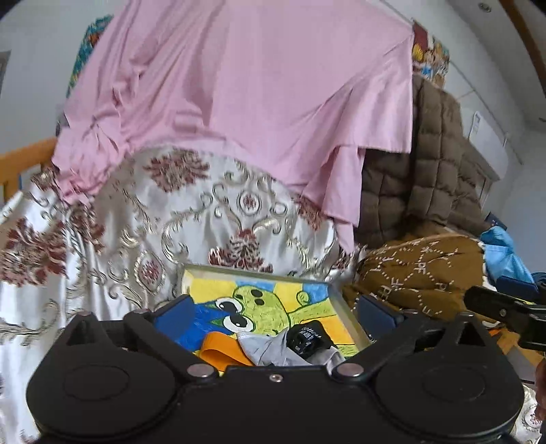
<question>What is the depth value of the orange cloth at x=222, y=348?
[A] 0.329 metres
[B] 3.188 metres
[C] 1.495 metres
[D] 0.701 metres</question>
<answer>A</answer>
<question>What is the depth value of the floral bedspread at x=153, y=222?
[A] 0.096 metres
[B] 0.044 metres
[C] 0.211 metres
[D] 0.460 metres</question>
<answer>D</answer>
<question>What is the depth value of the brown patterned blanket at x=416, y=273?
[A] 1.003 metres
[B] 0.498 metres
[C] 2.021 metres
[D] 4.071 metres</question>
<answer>B</answer>
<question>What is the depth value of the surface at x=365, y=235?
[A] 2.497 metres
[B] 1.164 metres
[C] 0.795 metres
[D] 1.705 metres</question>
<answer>C</answer>
